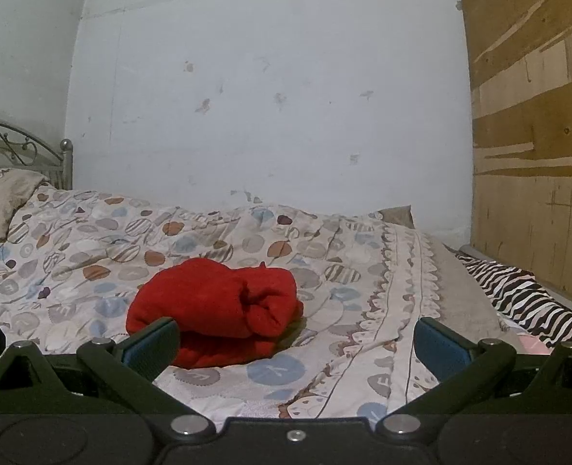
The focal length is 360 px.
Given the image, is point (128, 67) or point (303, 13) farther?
point (128, 67)

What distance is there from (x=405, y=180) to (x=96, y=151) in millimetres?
1771

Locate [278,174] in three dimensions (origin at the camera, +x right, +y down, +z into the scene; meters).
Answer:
(-0.041, -0.290, 1.807)

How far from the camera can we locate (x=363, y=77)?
168.8 cm

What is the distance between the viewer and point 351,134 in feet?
5.683

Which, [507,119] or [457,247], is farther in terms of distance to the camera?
[457,247]

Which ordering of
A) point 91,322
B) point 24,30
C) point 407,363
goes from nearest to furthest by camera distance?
point 407,363 → point 91,322 → point 24,30

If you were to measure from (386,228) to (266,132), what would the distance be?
100.3 centimetres

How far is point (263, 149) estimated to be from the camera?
5.920 feet

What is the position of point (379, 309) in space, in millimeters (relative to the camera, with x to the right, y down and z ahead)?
(159, 132, 596)

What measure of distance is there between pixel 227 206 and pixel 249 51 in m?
0.837

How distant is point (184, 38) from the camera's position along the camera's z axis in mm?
1793

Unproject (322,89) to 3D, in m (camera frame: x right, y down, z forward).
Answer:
(0.179, -0.721, 1.726)

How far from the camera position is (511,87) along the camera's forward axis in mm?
1139

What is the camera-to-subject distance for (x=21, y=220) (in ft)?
2.999

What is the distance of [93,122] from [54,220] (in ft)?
4.172

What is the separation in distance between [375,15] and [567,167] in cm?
131.4

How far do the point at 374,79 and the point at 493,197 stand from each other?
82.7 centimetres

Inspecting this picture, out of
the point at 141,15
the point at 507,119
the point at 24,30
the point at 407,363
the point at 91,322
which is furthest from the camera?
the point at 141,15

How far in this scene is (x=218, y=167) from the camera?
6.061ft

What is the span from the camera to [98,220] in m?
0.973

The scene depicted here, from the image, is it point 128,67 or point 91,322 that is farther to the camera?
point 128,67

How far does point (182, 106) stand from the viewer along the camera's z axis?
1838 millimetres
